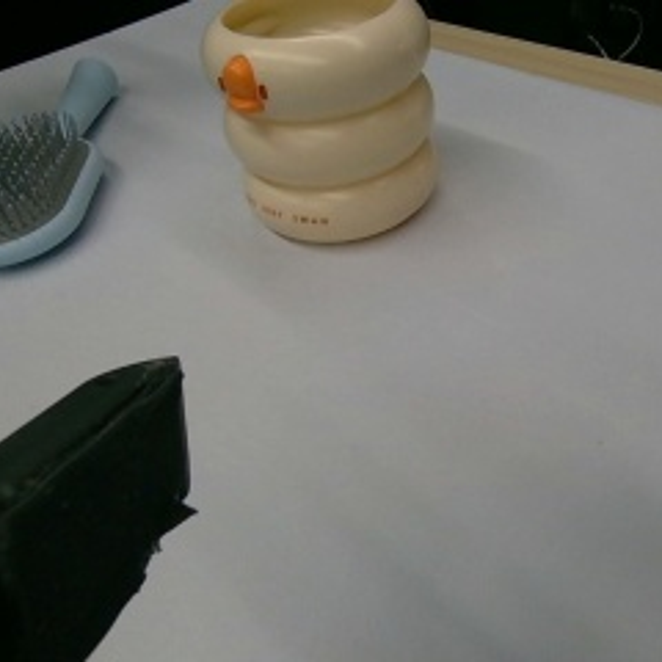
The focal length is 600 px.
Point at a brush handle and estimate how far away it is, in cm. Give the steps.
Position in the image: (92, 86)
Edge pixels: (69, 81), (104, 108)
Size in the image = √((104 − 69)² + (108 − 81)²) = 44 px
Physical size ≈ 3.2 cm
Depth = focal length × physical size / size in the image = 600 × 3.2 / 44 = 43.6 cm
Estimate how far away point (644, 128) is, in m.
0.361
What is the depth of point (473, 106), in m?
0.400
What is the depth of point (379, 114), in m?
0.261
